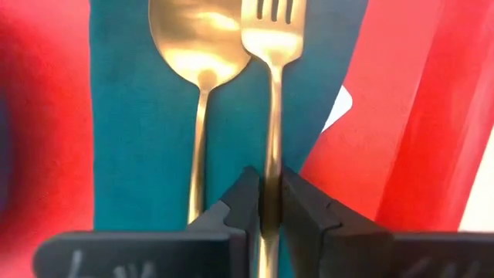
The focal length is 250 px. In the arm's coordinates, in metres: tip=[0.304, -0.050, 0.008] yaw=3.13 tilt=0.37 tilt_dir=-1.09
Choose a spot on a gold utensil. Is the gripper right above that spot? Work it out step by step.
Gold utensil: at (194, 25)
Spot straight below the gripper: (271, 181)
Offset right in the picture ≈ -0.037 m
Offset up in the picture ≈ 0.072 m
Picture right, in the arm's axes = (cos(yaw), sin(yaw)) = (cos(3.13), sin(3.13)) = (-1.000, 0.012)
Picture up, in the arm's axes = (-sin(yaw), cos(yaw)) = (-0.012, -1.000)
Move = offset right × picture right + offset up × picture up = -0.037 × (-1.000, 0.012) + 0.072 × (-0.012, -1.000) = (0.036, -0.072) m
Goal = tip + move = (0.304, -0.050) + (0.036, -0.072) = (0.340, -0.122) m
Length of the move = √(0.036² + (-0.072)²) = 0.080 m
Lined up (within 0.02 m)? 0.080 ≥ 0.02, so no
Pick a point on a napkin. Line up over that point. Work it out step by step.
Napkin: at (144, 99)
Spot straight below the gripper: (271, 181)
Offset right in the picture ≈ -0.067 m
Offset up in the picture ≈ 0.038 m
Picture right, in the arm's axes = (cos(yaw), sin(yaw)) = (cos(3.13), sin(3.13)) = (-1.000, 0.012)
Picture up, in the arm's axes = (-sin(yaw), cos(yaw)) = (-0.012, -1.000)
Move = offset right × picture right + offset up × picture up = -0.067 × (-1.000, 0.012) + 0.038 × (-0.012, -1.000) = (0.067, -0.039) m
Goal = tip + move = (0.304, -0.050) + (0.067, -0.039) = (0.371, -0.089) m
Length of the move = √(0.067² + (-0.039)²) = 0.078 m
Lined up to begin with (within 0.02 m)? 0.078 ≥ 0.02, so no
